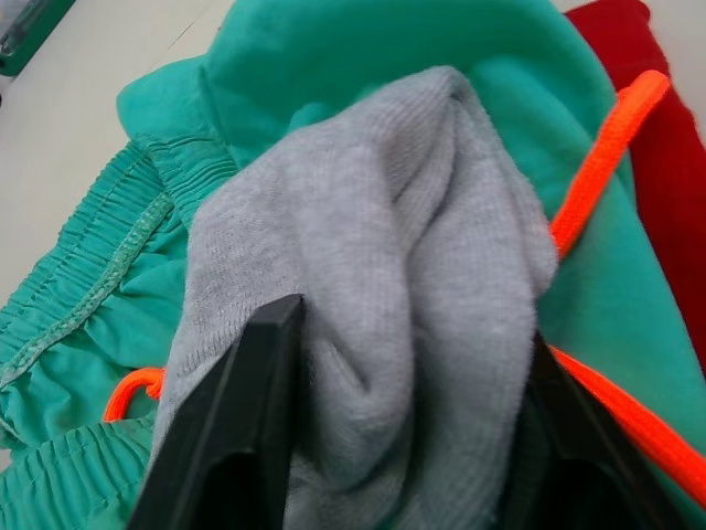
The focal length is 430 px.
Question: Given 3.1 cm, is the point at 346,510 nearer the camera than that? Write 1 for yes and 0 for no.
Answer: 0

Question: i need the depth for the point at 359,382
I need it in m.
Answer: It's about 0.070 m away.

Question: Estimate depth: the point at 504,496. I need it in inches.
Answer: That's 2.5 in.

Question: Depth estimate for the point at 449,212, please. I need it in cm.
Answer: Looks like 8.7 cm.

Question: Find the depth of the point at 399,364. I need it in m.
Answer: Depth: 0.069 m.

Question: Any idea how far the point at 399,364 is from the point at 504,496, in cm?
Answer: About 2.5 cm, straight-line.

